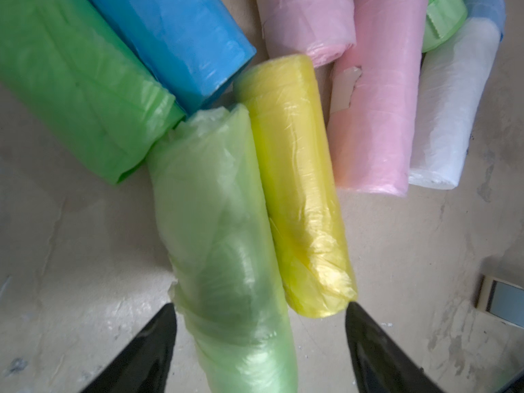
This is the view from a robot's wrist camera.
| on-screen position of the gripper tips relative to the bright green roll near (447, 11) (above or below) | below |
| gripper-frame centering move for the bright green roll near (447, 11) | 129 millimeters right, 115 millimeters up |
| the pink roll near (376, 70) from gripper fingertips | 135 millimeters |
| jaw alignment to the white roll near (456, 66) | 146 millimeters right, 82 millimeters up |
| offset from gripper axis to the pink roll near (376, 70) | 66 millimeters right, 82 millimeters up |
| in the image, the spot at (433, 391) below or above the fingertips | below |
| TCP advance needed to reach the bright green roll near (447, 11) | 130 millimeters |
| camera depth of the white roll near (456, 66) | 172 millimeters |
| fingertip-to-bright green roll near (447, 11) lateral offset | 129 millimeters right |
